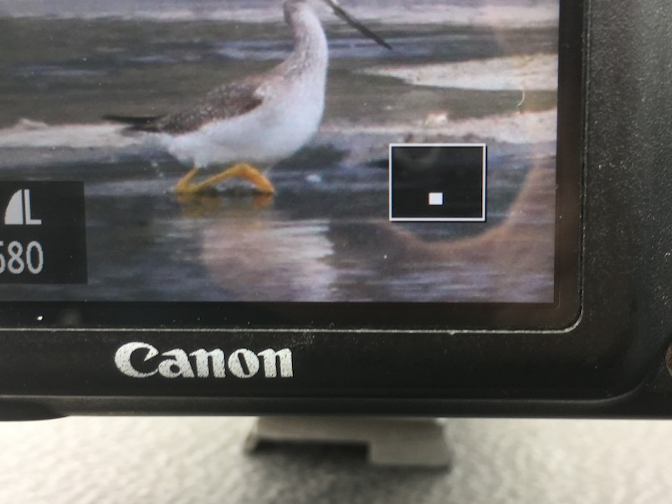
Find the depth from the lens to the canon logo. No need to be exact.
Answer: Approx. 0.12 meters
